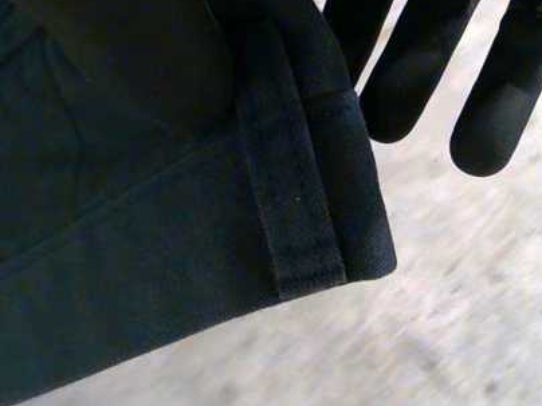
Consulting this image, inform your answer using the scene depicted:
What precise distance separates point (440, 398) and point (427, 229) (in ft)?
0.557

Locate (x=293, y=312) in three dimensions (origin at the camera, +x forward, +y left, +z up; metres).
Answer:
(0.536, -0.023, -0.108)

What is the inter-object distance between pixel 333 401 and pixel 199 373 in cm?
12.8

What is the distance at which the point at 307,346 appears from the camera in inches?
20.69

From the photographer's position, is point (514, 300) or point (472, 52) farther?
point (472, 52)

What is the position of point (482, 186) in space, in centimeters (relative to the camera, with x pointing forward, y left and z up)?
(59.0, -24.3, 1.8)

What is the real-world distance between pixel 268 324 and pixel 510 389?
0.806ft

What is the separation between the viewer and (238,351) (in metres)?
0.522

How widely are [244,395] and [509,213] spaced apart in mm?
343

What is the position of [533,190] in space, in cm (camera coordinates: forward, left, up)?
(59.0, -30.4, 1.3)

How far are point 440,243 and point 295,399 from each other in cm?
22.0

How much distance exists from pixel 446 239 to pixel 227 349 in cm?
25.6

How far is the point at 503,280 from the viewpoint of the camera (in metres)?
0.554

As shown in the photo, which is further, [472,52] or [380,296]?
[472,52]

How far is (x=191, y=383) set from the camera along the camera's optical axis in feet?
1.676

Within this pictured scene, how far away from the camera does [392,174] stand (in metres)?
0.594

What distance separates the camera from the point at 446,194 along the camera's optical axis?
0.587m

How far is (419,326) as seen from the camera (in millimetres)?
534

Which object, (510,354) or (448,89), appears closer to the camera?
(510,354)

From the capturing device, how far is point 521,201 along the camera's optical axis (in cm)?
58.5

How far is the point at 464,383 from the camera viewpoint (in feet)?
1.694
